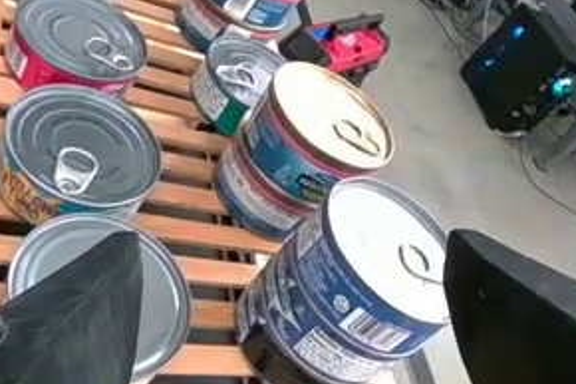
Work out the camera-relative left/right, up/down and forward/back move that takes the blue-labelled can at <318, 132> to the spot where the blue can at <344, 297> is. Right by 0.3 centimeters, down by 7.7 centimeters and back by 7.9 centimeters.
Is the width of the blue can at <344, 297> over 5 centimeters? Answer yes or no. Yes.
